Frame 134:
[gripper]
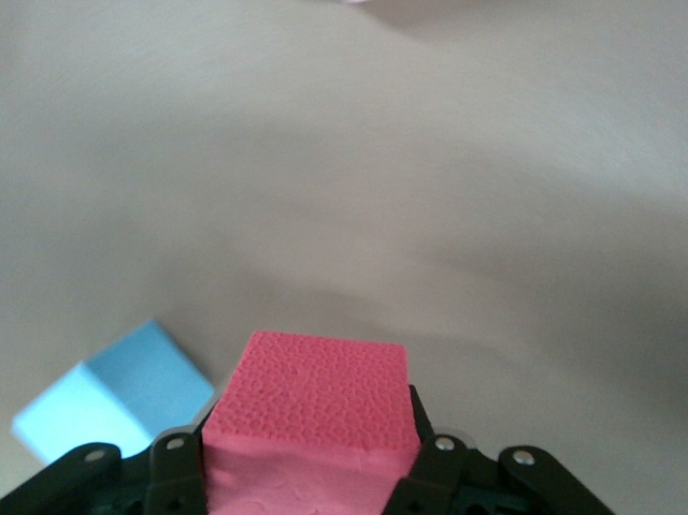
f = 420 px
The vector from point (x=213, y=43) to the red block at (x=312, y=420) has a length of 0.188 m.
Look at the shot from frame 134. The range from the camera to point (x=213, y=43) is 0.208 m.
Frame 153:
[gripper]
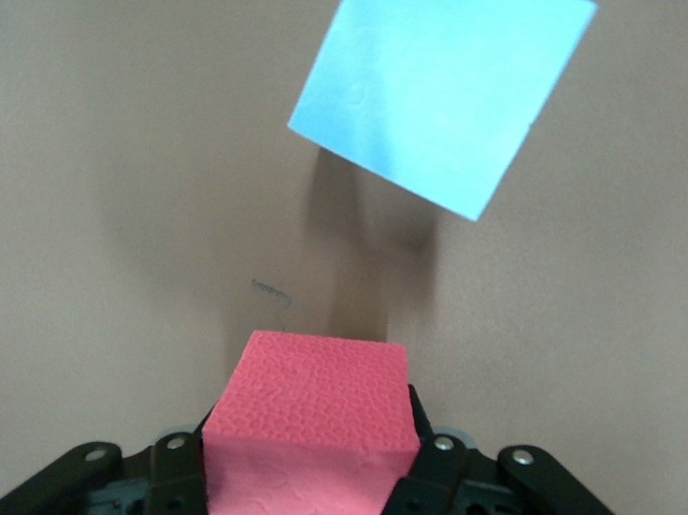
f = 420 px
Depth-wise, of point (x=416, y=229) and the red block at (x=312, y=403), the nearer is the red block at (x=312, y=403).
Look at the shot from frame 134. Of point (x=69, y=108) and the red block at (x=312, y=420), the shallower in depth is the red block at (x=312, y=420).
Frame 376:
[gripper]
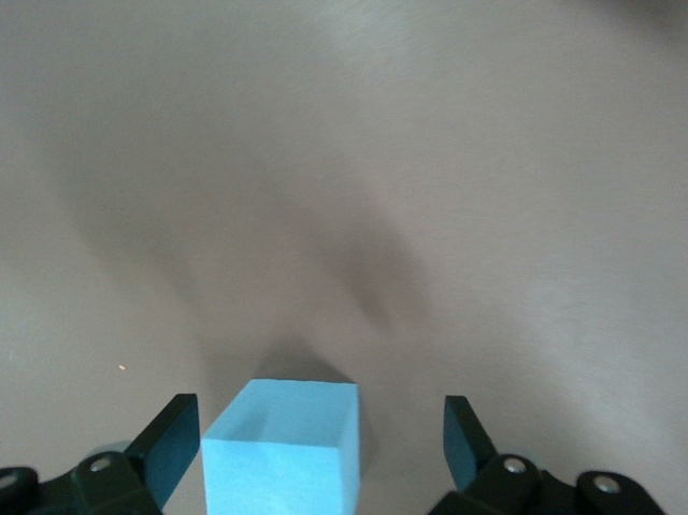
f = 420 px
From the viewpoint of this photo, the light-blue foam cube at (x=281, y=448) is 0.168 m away.
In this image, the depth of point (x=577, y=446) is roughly 0.210 m.
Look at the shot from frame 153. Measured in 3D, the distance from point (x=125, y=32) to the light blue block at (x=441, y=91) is 0.143 m.
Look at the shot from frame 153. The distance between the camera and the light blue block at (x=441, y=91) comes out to 0.109 m.
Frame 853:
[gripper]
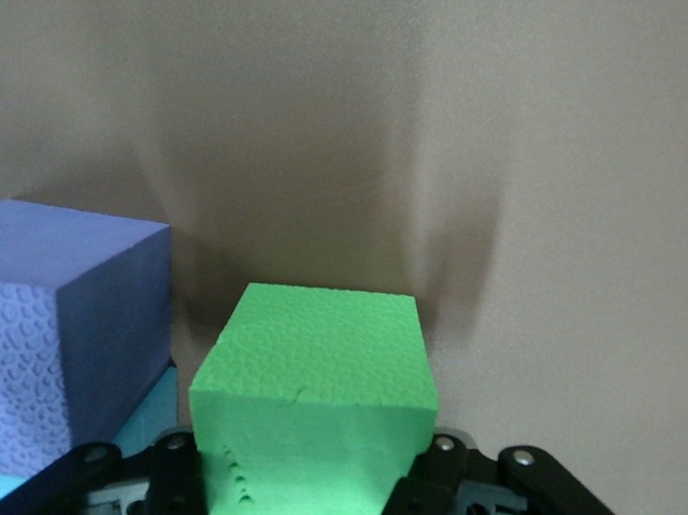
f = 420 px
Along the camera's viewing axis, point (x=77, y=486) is 0.095 m out.
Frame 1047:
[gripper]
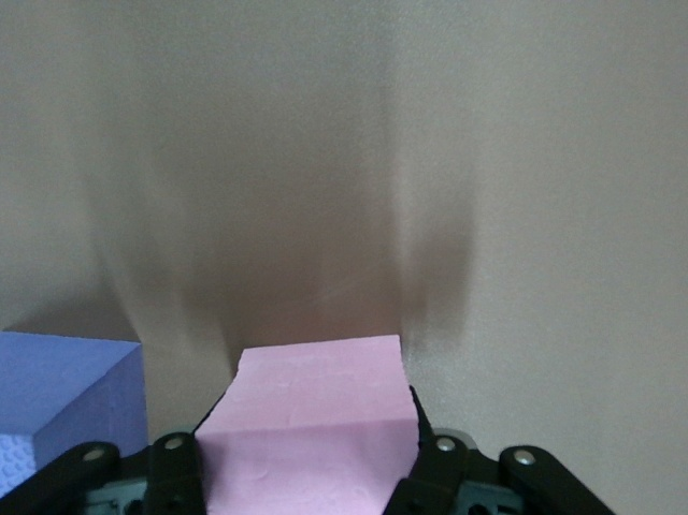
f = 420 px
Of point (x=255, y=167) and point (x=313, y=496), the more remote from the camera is point (x=255, y=167).
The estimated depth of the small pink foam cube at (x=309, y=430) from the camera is 0.112 m.
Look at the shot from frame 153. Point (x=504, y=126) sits 0.109 m from the camera.
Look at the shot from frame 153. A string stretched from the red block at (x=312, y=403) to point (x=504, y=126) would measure 0.093 m.
